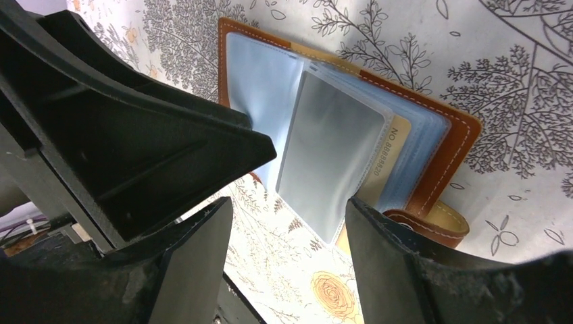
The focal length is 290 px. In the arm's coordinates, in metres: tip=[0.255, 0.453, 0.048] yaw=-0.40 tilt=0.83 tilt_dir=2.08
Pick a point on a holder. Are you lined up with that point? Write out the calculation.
Holder: at (459, 135)
Going straight down, the gripper lands at: (317, 183)
Offset right in the image ≈ 0.064 m
Offset up in the image ≈ 0.039 m
Image right, in the arm's axes = (cos(yaw), sin(yaw)) = (cos(-0.40), sin(-0.40)) = (0.921, -0.389)
Image up, in the arm's axes = (-sin(yaw), cos(yaw)) = (0.389, 0.921)
Move = offset right × image right + offset up × image up = 0.064 × (0.921, -0.389) + 0.039 × (0.389, 0.921) = (0.074, 0.011) m
Goal = tip + move = (0.255, 0.453) + (0.074, 0.011) = (0.329, 0.464) m
Distance to move = √(0.074² + 0.011²) = 0.075 m
Lined up (within 0.02 m)? 0.075 ≥ 0.02, so no
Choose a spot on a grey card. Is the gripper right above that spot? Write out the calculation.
Grey card: at (331, 155)
Going straight down, the gripper lands at: (317, 183)
Offset right in the image ≈ 0.009 m
Offset up in the image ≈ 0.020 m
Image right, in the arm's axes = (cos(yaw), sin(yaw)) = (cos(-0.40), sin(-0.40)) = (0.921, -0.389)
Image up, in the arm's axes = (-sin(yaw), cos(yaw)) = (0.389, 0.921)
Move = offset right × image right + offset up × image up = 0.009 × (0.921, -0.389) + 0.020 × (0.389, 0.921) = (0.016, 0.015) m
Goal = tip + move = (0.255, 0.453) + (0.016, 0.015) = (0.271, 0.468) m
Distance to move = √(0.016² + 0.015²) = 0.022 m
Lined up (within 0.02 m)? 0.022 ≥ 0.02, so no
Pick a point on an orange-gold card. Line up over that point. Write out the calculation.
Orange-gold card: at (390, 158)
Going straight down, the gripper lands at: (317, 183)
Offset right in the image ≈ 0.042 m
Offset up in the image ≈ 0.027 m
Image right, in the arm's axes = (cos(yaw), sin(yaw)) = (cos(-0.40), sin(-0.40)) = (0.921, -0.389)
Image up, in the arm's axes = (-sin(yaw), cos(yaw)) = (0.389, 0.921)
Move = offset right × image right + offset up × image up = 0.042 × (0.921, -0.389) + 0.027 × (0.389, 0.921) = (0.049, 0.009) m
Goal = tip + move = (0.255, 0.453) + (0.049, 0.009) = (0.304, 0.462) m
Distance to move = √(0.049² + 0.009²) = 0.050 m
Lined up before the move (within 0.02 m)? 0.050 ≥ 0.02, so no
